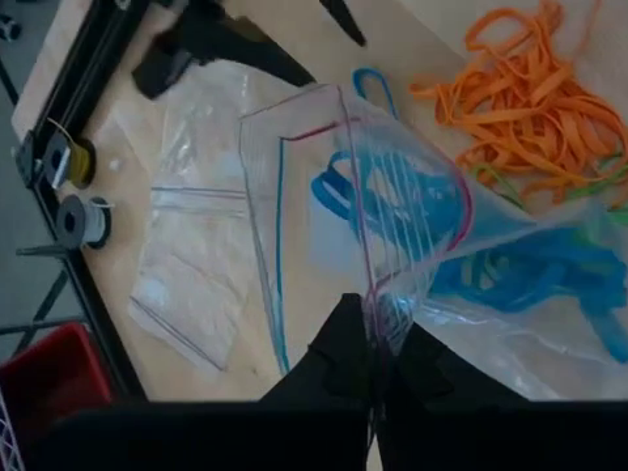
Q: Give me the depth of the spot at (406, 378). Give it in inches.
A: 2.6 in
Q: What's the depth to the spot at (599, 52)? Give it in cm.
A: 24.5 cm
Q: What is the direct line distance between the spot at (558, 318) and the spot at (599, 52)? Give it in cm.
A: 16.2 cm
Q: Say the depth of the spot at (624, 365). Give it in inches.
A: 9.1 in
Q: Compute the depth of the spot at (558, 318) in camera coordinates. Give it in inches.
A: 9.9 in
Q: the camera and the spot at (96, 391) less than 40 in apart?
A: No
